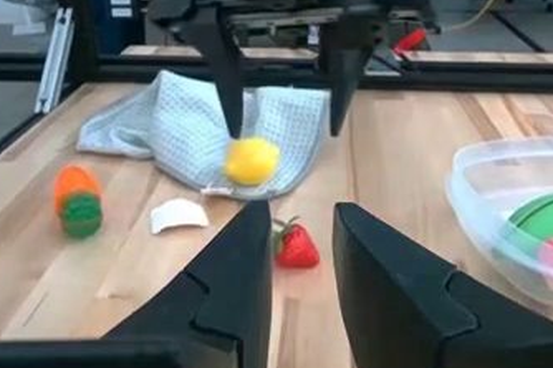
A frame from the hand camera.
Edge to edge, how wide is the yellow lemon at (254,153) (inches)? 1.8 in
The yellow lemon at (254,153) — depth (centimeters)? 49.1 cm
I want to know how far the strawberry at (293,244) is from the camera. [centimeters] 39.1 cm
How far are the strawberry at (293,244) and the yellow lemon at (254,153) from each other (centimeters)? 12.2 cm
